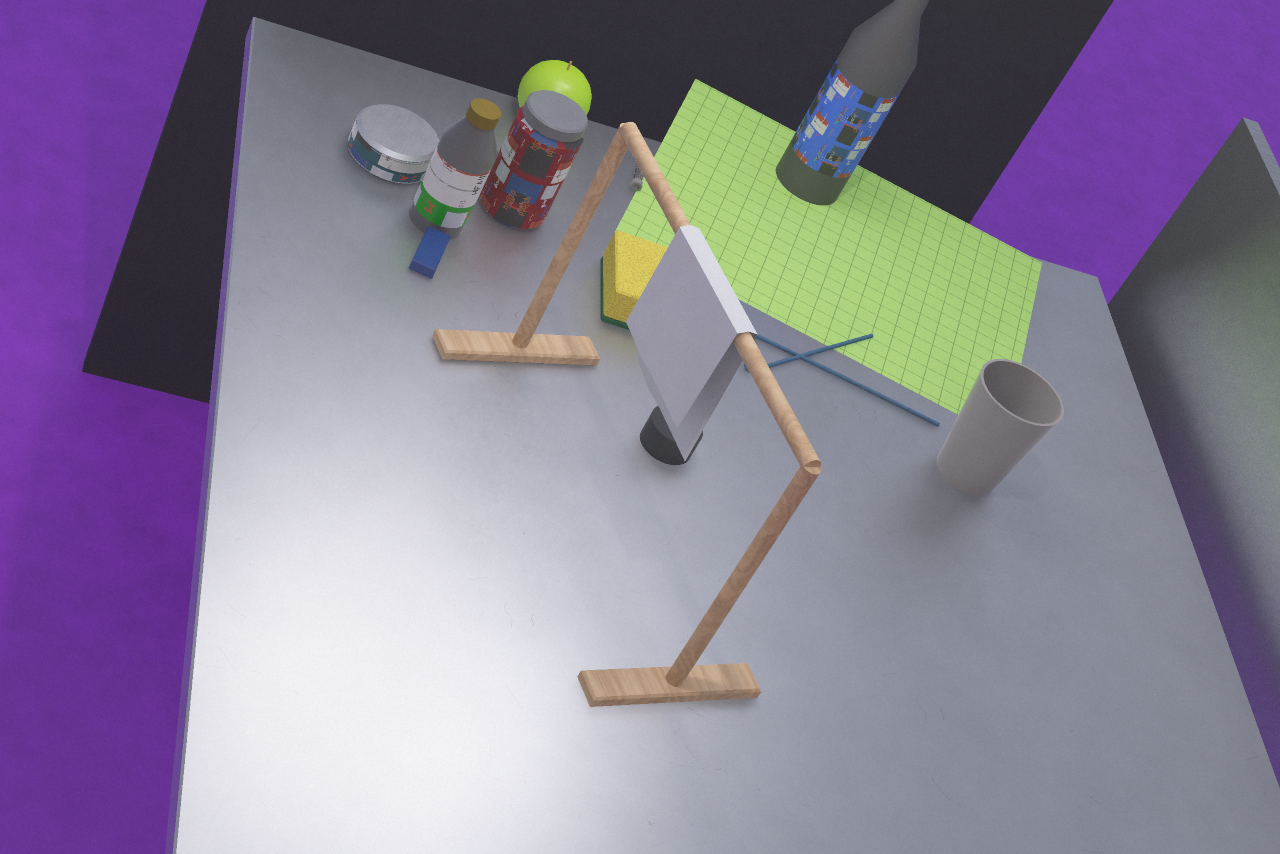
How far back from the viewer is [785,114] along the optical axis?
9.115 feet

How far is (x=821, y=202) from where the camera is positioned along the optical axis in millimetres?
2408

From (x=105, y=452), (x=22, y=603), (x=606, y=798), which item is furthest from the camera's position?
(x=105, y=452)

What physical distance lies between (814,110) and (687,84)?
406 millimetres

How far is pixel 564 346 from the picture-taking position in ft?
6.654

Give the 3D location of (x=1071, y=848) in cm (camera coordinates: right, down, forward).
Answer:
(36.0, 35.2, 184.2)

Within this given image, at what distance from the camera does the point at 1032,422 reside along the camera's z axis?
6.778 feet

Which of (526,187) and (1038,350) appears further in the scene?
(1038,350)

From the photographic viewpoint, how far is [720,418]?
206.7 centimetres

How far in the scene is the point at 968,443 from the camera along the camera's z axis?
6.911 feet

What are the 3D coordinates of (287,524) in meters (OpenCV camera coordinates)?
(-0.278, 0.077, 1.741)

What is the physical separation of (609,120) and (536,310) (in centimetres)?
84.3

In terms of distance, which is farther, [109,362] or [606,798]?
[109,362]

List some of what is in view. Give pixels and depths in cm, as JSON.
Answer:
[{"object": "block", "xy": [429, 252], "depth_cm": 204.6}, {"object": "jar", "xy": [534, 159], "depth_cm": 208.9}]

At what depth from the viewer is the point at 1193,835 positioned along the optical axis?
191.7cm

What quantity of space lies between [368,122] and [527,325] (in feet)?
0.943

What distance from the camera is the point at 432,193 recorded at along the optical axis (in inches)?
81.10

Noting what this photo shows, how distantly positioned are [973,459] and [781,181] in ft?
1.490
